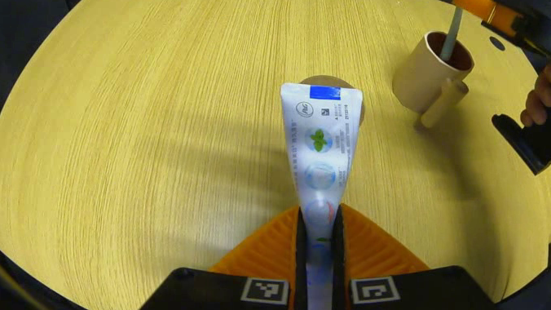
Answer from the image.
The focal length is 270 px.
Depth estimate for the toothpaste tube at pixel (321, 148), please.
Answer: ~12.3 centimeters
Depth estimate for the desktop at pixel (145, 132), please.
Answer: ~28.0 centimeters
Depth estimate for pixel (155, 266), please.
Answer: ~22.9 centimeters
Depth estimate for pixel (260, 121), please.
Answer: ~29.4 centimeters
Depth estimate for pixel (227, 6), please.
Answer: ~35.9 centimeters
